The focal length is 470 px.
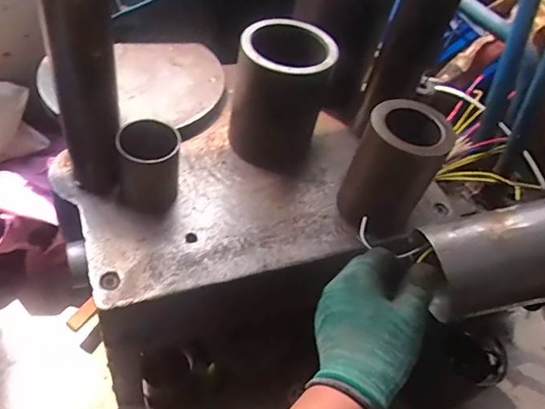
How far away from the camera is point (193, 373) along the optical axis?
81.0cm

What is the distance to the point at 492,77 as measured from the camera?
2.394 ft

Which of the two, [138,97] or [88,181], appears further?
[138,97]

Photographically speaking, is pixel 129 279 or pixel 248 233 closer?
pixel 129 279

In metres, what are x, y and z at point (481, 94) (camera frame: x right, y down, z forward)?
(0.323, -0.172, 0.775)

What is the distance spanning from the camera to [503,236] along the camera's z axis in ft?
1.429

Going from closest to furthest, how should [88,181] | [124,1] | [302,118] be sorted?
1. [88,181]
2. [302,118]
3. [124,1]

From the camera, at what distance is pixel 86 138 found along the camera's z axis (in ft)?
1.593

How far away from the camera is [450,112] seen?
2.574 ft

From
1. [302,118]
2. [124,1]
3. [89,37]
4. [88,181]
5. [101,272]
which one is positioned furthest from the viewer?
[124,1]

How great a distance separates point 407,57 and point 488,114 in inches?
8.46

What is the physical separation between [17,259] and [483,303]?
31.47 inches

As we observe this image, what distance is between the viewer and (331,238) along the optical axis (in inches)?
22.44

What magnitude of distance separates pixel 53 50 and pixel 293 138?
312mm

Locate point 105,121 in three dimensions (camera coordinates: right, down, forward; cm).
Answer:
(-17.8, -8.9, 48.5)

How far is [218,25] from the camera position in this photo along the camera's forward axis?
960 millimetres

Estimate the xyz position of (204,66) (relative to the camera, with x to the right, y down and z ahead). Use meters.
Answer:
(-0.105, -0.212, 0.715)

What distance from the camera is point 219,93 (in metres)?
0.681

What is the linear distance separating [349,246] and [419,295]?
169mm

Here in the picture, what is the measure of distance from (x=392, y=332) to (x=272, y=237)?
203mm

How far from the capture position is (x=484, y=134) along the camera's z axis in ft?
2.629

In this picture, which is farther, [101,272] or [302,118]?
[302,118]

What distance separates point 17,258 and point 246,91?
0.591 meters
